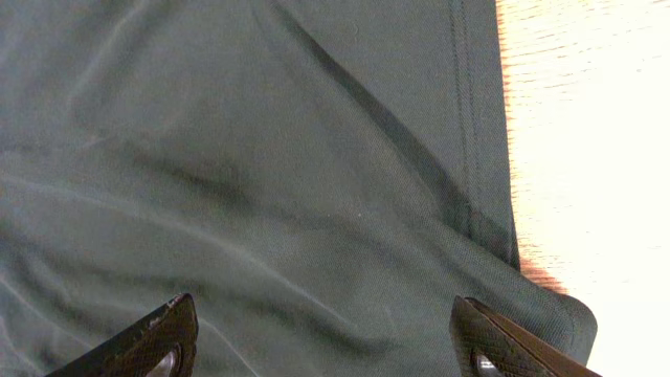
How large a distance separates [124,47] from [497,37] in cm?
21.6

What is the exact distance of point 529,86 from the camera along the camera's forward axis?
6.12 inches

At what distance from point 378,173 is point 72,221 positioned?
222 millimetres

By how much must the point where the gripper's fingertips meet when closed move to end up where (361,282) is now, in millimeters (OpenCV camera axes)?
(17, 17, 93)

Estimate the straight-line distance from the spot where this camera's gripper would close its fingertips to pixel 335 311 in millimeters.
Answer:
105

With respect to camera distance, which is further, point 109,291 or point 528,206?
point 109,291

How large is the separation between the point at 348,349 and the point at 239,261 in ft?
0.271

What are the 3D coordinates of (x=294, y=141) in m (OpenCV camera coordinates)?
(-0.021, -0.025, 0.189)

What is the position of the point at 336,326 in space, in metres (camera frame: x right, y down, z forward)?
(0.003, 0.080, 0.195)

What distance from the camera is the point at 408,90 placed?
0.556 feet

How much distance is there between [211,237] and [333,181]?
0.284ft

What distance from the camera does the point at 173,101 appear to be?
20.7cm

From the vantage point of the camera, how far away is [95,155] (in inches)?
9.01

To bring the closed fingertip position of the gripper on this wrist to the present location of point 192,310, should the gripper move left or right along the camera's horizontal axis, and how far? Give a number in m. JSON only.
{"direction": "left", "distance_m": 0.038}

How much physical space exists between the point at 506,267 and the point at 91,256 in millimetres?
268

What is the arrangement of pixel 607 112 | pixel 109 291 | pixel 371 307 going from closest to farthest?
pixel 607 112
pixel 371 307
pixel 109 291

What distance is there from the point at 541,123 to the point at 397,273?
101mm

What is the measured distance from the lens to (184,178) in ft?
0.694

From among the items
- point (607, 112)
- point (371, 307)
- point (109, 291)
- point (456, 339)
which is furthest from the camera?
point (109, 291)

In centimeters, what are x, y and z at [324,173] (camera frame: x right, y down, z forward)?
(-0.4, -0.8, 18.6)

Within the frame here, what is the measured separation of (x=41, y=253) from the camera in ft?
0.833

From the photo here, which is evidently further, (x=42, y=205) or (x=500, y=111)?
(x=42, y=205)

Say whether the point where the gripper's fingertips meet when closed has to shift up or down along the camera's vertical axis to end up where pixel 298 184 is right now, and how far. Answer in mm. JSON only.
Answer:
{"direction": "up", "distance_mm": 36}

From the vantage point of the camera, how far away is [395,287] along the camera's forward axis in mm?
183

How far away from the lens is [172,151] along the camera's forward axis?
0.212m

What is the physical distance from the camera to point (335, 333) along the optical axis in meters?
0.195
